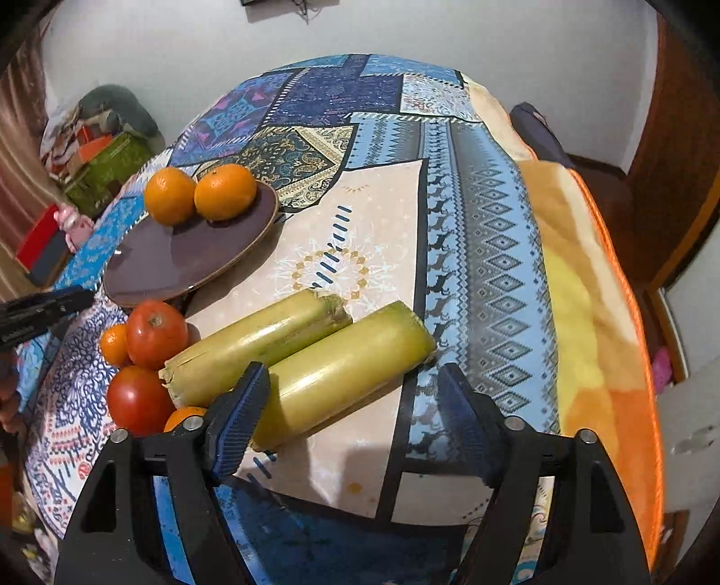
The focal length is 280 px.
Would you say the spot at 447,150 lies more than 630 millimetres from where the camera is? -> no
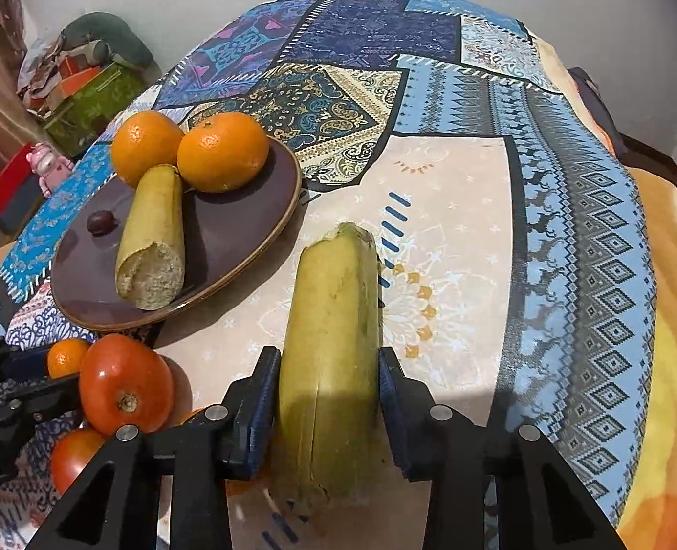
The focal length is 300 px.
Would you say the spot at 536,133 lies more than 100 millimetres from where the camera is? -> yes
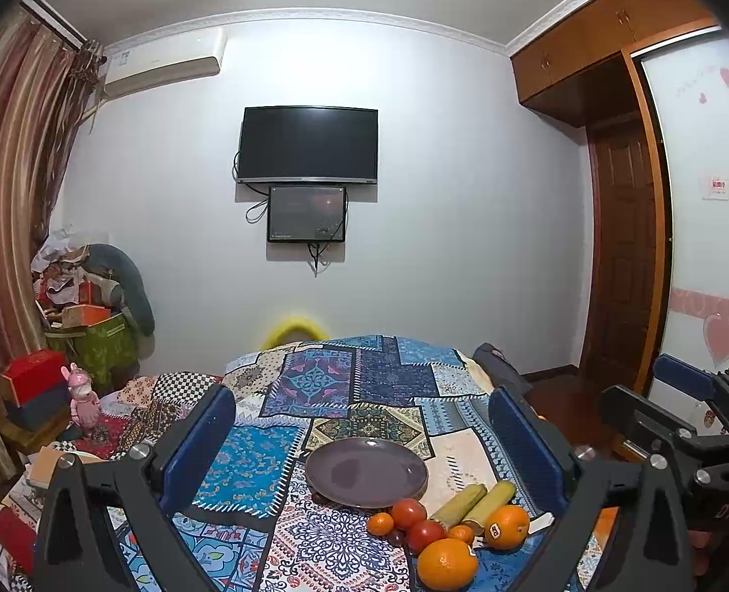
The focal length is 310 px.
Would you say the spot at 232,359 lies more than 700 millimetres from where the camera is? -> yes
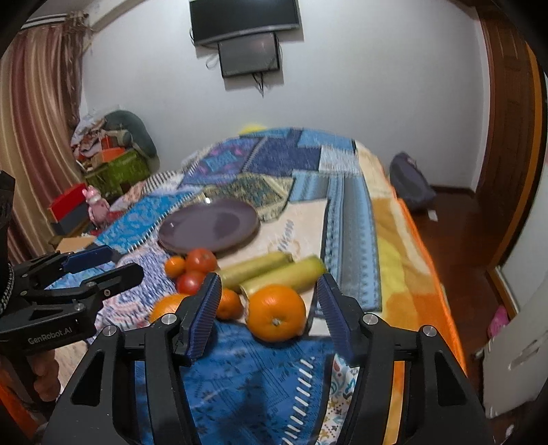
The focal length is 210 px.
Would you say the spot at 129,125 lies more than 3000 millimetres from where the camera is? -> no
